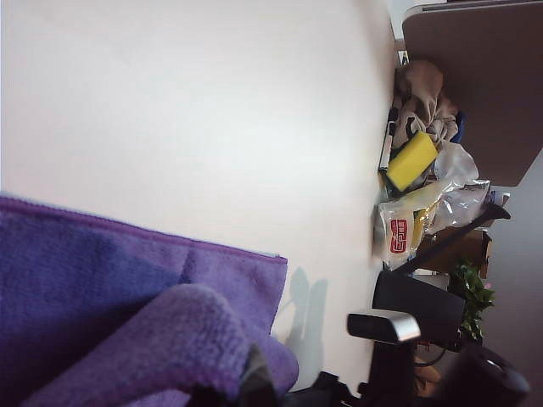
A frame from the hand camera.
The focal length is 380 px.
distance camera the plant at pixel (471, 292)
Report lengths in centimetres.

141.4 cm

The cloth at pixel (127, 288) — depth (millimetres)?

192 mm

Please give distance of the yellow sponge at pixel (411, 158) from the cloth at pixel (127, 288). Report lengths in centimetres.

65.4 cm

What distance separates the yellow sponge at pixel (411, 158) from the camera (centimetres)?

74.1 cm

